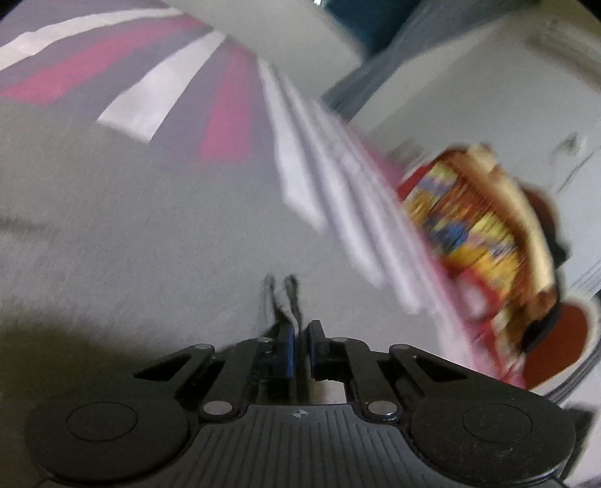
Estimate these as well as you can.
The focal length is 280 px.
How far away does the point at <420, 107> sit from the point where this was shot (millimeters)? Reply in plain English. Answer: The point at <420, 107> lies at roughly 1721 millimeters from the camera.
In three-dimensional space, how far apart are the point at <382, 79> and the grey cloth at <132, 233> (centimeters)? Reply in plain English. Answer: The distance from the point at <382, 79> to the grey cloth at <132, 233> is 202.3 centimeters.
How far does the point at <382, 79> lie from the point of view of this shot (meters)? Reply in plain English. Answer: Seen from the camera, the point at <382, 79> lies at a depth of 1.589 meters.
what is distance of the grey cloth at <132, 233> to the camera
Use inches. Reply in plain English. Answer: The grey cloth at <132, 233> appears at a camera distance of 5.0 inches.
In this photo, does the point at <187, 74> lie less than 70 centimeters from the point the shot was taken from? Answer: Yep
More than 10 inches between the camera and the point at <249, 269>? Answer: Nope
